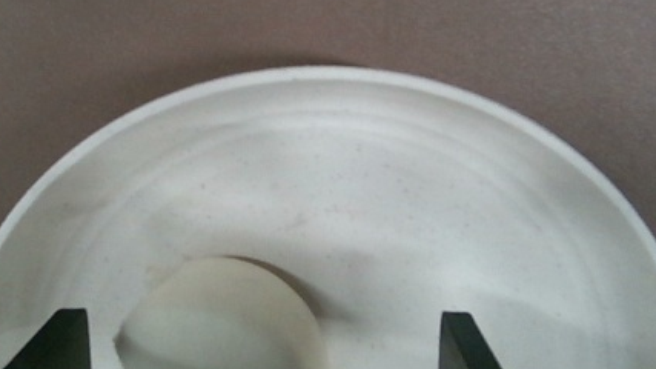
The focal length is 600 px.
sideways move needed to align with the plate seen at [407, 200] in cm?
The lateral move that lines the hand up with the plate seen at [407, 200] is 4.0 cm right.
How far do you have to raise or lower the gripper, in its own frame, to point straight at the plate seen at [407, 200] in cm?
To bring the jaws onto the plate seen at [407, 200] vertically in the wrist view, the gripper should travel 4.0 cm up.
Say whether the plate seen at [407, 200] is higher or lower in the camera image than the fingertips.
In the camera image, the plate seen at [407, 200] appears higher than the fingertips.
